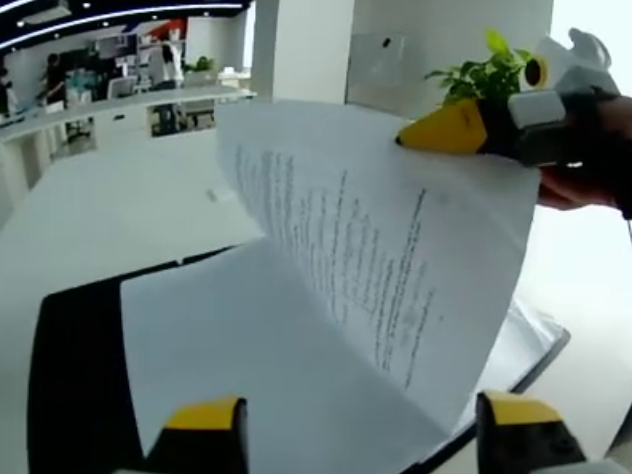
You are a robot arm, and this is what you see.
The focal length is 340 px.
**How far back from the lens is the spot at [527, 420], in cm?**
7.3 cm

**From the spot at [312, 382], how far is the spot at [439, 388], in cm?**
9.1 cm

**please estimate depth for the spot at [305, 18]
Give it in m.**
2.471 m

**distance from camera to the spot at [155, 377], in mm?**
228 mm

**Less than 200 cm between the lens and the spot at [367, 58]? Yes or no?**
No

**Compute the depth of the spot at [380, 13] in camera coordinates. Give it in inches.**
119.4 in

